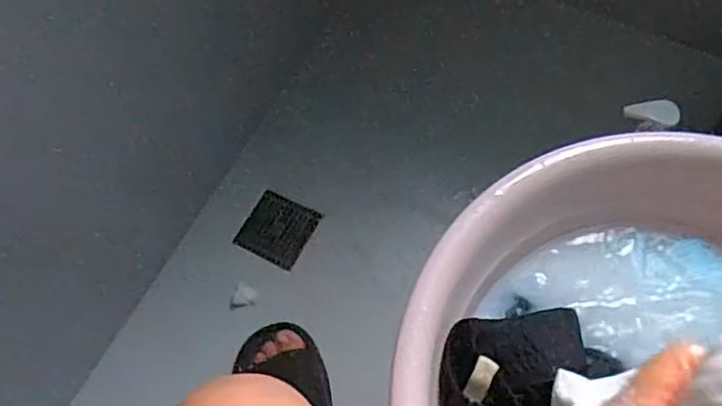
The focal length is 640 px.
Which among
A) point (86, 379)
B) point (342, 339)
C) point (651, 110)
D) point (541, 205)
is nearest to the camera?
point (541, 205)

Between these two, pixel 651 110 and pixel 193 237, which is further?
pixel 193 237

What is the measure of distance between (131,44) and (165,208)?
22.4 cm

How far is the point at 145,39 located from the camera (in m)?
0.864

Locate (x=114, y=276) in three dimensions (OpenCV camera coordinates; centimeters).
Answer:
(-32.1, 9.6, 83.3)

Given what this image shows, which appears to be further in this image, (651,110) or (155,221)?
(155,221)

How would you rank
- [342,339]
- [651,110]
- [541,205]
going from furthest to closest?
[342,339]
[651,110]
[541,205]

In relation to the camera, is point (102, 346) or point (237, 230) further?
point (237, 230)

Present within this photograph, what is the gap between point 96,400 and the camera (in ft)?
2.622

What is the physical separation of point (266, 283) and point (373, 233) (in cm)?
17.5

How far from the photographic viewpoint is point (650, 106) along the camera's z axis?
0.726 metres

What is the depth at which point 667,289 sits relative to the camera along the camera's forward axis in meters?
0.506

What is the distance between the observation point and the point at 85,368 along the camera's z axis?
802 millimetres

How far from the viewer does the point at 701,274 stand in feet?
1.663

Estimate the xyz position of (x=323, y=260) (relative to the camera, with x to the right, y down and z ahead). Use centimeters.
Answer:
(-5.3, 8.2, 91.1)

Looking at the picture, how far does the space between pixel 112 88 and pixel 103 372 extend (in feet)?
1.199

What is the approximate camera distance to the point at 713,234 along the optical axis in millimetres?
508

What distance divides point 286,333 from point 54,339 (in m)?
0.280

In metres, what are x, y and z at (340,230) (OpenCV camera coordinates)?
(-0.030, 0.041, 0.932)

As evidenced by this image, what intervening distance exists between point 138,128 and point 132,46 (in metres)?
0.109

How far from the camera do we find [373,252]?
936 millimetres

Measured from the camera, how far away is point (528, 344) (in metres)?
0.456

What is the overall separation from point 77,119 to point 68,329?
0.262 meters
